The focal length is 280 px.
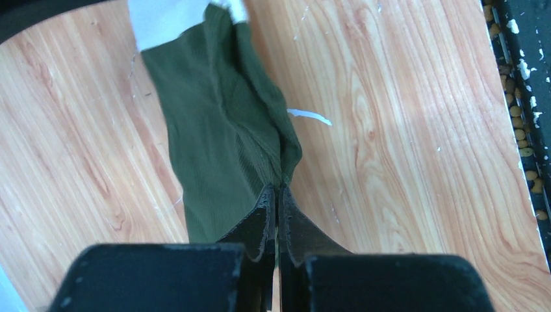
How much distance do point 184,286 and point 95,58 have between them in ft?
0.968

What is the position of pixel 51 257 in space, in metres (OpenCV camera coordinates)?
(-0.328, 0.141, 0.397)

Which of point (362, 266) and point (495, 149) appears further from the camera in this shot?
point (495, 149)

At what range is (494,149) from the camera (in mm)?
163

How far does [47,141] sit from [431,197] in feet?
1.297

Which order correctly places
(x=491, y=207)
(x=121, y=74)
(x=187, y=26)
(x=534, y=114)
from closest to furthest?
1. (x=534, y=114)
2. (x=491, y=207)
3. (x=187, y=26)
4. (x=121, y=74)

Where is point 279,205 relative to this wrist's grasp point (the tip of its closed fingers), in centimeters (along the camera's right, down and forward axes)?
(0.1, 0.2, -3.6)

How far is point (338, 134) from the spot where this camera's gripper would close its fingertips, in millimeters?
70

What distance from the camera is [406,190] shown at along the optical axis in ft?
0.620

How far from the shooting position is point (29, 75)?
0.297 meters

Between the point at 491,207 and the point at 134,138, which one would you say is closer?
the point at 491,207

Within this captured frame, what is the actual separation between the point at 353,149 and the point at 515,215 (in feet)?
0.343

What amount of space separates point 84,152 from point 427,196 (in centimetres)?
33.2

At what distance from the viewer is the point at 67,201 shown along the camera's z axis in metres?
0.340

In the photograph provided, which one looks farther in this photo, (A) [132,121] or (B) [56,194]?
(B) [56,194]

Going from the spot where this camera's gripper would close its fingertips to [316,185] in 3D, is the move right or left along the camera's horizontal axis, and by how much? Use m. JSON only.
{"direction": "right", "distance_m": 0.029}

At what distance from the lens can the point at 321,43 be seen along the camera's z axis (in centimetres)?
18.1

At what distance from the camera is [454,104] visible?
0.164m

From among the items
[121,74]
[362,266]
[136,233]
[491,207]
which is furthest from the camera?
[136,233]

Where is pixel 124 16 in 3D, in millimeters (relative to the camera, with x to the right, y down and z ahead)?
(-129, -118, 230)

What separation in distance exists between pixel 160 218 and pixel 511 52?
12.03 inches

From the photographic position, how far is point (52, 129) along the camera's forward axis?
1.017 ft

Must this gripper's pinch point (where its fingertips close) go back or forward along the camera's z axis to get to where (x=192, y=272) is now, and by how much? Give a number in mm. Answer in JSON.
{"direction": "back", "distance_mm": 117}

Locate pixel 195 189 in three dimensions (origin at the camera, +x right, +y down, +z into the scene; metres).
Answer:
(-0.075, 0.027, 0.248)

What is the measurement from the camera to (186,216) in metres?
0.265

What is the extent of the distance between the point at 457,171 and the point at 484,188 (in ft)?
0.061

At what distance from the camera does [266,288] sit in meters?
0.051
